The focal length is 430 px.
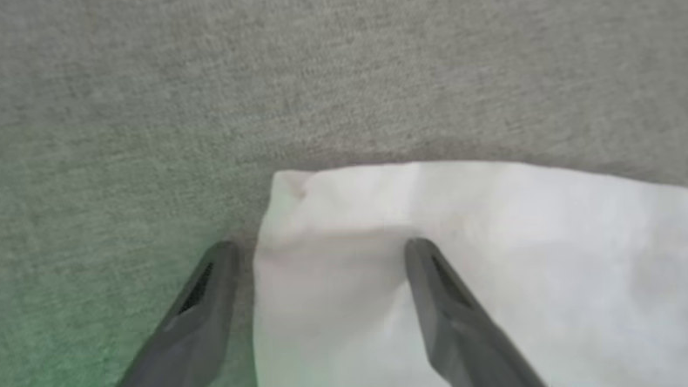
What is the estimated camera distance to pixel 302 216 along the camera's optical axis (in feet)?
0.390

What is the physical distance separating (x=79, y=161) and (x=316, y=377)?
0.277 feet

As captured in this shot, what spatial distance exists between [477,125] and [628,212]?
0.191 ft

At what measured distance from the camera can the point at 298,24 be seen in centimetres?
12.5

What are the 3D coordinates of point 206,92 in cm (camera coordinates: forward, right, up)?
(11.7, -3.8, 2.8)

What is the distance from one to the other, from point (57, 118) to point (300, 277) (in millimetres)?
76

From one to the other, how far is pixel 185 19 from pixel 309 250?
0.073 m

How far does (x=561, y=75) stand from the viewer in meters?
0.148

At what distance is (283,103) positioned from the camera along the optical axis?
0.122m

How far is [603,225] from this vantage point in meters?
0.141

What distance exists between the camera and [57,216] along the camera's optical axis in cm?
10.6

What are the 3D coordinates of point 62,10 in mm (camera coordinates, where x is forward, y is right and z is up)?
(109, -75, 48)

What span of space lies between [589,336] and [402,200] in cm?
7.6

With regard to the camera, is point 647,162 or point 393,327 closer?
point 393,327

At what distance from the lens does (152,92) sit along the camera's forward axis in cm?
11.3

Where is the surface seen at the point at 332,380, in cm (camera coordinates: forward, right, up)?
(11.8, -0.3, -5.1)

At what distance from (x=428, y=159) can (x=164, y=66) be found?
3.16 inches

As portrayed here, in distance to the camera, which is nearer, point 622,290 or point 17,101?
point 17,101

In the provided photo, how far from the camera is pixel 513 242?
13.1cm

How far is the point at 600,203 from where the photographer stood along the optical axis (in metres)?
0.140

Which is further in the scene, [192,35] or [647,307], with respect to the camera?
[647,307]
